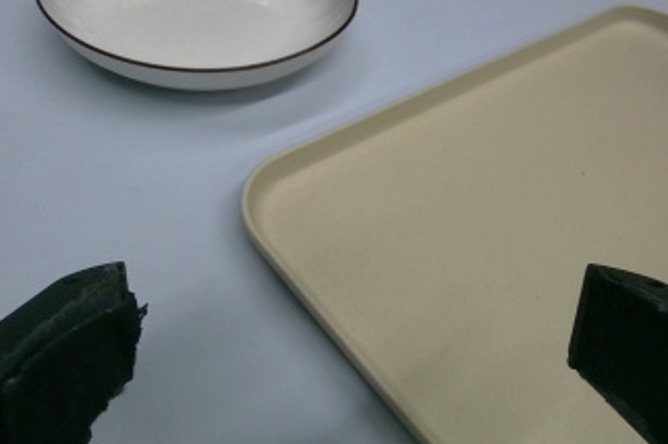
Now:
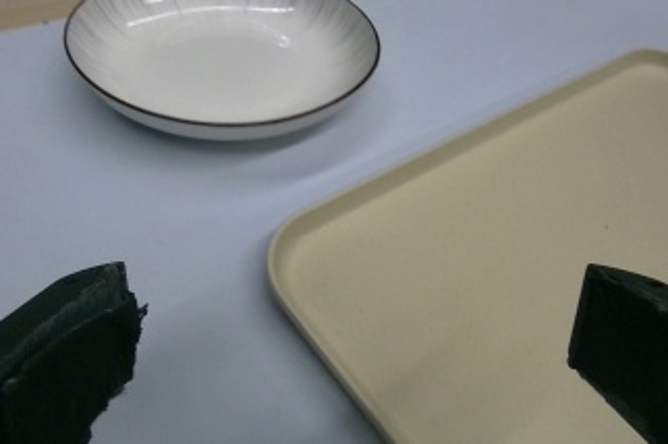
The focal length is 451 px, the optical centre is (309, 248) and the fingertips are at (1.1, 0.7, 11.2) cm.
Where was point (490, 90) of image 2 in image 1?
[471, 44]
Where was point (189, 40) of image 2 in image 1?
out of view
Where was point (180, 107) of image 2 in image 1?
[155, 53]
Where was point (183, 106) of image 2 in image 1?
[158, 53]
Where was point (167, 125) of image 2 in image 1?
[142, 73]
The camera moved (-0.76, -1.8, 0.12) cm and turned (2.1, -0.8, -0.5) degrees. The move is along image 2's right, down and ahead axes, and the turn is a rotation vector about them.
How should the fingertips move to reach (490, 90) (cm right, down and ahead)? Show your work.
Same point in image 1: (471, 44)
Lens distortion: small
Without the rotation = (471, 44) rotated by (-2.1, 0.8, 0.5) degrees = (477, 64)
Disparity in y = 64 - 90 = -26 px
Pixels from centre = 64 - 248 = -184 px
Depth = (focal length · move down - pixels from centre · move ahead) / disparity = (451 · (-1.8) - (-184) · 0.12) / (-26) = (-811.8 - (-22.08)) / (-26) = -789.72 / (-26) = 30.4 cm
Right of the camera = (x - centre x) · depth / focal length = (490 - 309) · 30.4 / 451 = 12.2 cm
Down from the camera = (y - centre y) · depth / focal length = (90 - 248) · 30.4 / 451 = -10.7 cm
Offset = (right, down, depth) - fingertips = (12.2, -10.7, 30.4) - (1.1, 0.7, 11.2) = (11.1, -11.4, 19.2) cm
Between the fingers? no
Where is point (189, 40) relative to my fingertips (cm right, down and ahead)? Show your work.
Same point in image 1: out of view, so can't triangulate
Depth by eye ≈ 30.0 cm
Right of the camera = (x - centre x) · depth / focal length = (189 - 309) · 30.0 / 451 = -8.0 cm
Down from the camera = (y - centre y) · depth / focal length = (40 - 248) · 30.0 / 451 = -13.8 cm
Offset = (right, down, depth) - fingertips = (-8.0, -13.8, 30.0) - (1.1, 0.7, 11.2) = (-9.1, -14.5, 18.8) cm
Between the fingers? no
